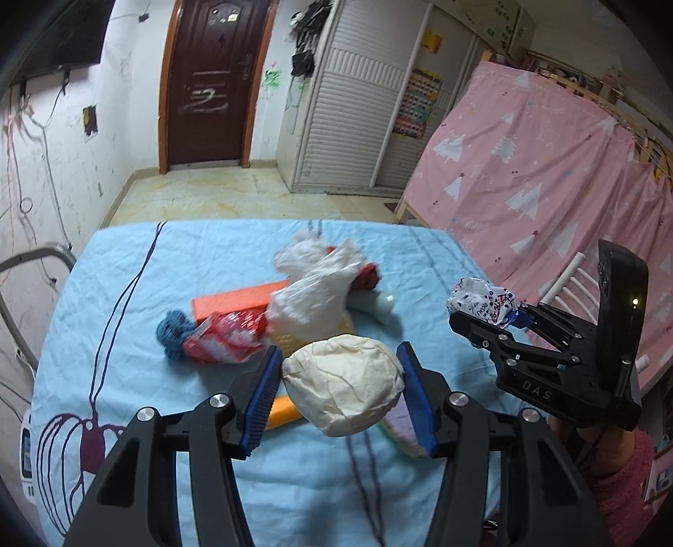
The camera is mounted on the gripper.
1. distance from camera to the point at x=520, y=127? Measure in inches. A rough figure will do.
39 in
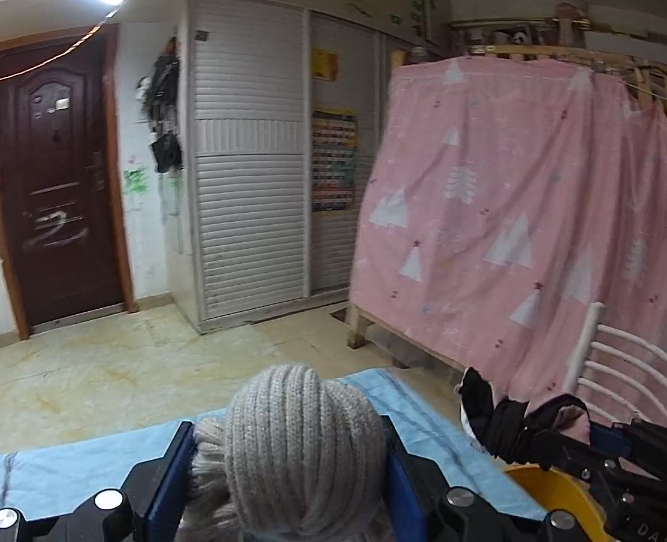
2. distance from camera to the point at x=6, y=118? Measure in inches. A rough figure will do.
58 in
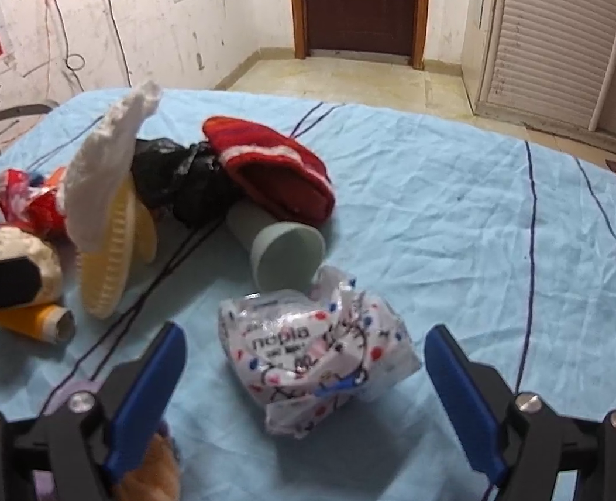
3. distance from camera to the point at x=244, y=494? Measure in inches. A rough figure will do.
4 in
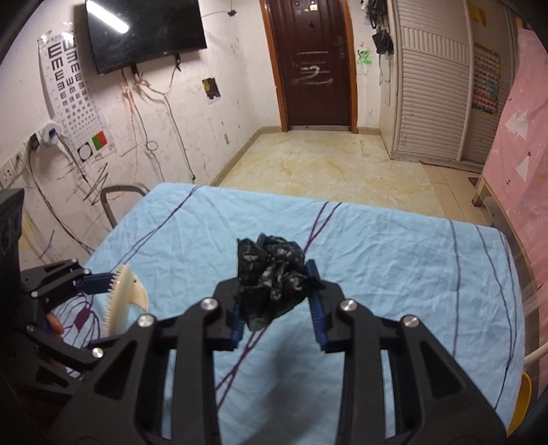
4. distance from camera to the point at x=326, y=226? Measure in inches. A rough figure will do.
9 in
